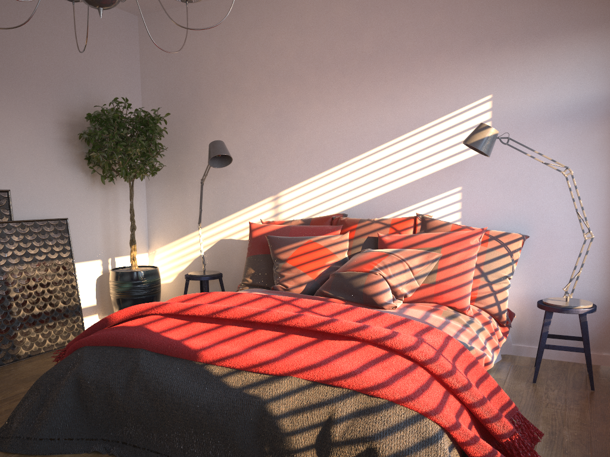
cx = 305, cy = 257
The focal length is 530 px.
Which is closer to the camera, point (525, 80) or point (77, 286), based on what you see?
point (525, 80)

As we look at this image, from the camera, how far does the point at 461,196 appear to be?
3.90 meters

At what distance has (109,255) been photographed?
491 centimetres

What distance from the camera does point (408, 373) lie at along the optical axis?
203 cm

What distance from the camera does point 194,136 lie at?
494cm

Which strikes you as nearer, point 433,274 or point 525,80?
point 433,274

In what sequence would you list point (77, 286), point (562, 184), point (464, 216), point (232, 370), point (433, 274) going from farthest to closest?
point (77, 286) → point (464, 216) → point (562, 184) → point (433, 274) → point (232, 370)

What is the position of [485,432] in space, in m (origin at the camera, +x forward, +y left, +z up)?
(2.09, -0.71, -0.69)

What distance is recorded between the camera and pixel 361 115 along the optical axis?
13.7 ft

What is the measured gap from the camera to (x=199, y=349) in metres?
2.34

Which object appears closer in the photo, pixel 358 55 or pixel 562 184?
pixel 562 184

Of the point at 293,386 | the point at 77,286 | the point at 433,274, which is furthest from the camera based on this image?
the point at 77,286

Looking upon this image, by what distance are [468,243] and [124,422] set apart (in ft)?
7.35

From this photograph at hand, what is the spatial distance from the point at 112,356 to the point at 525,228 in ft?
9.30

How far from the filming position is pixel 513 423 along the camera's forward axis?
2.23m

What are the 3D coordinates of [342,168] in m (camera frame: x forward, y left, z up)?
(4.30, -0.31, 0.72)

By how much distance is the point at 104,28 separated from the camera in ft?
15.6

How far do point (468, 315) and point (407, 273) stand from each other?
44 cm

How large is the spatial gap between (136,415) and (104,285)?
9.11 feet

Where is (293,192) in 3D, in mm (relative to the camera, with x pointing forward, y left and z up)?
(4524, 95, 558)

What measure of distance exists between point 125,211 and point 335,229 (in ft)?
7.37

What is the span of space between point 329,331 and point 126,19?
4125 millimetres

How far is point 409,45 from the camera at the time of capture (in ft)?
13.0
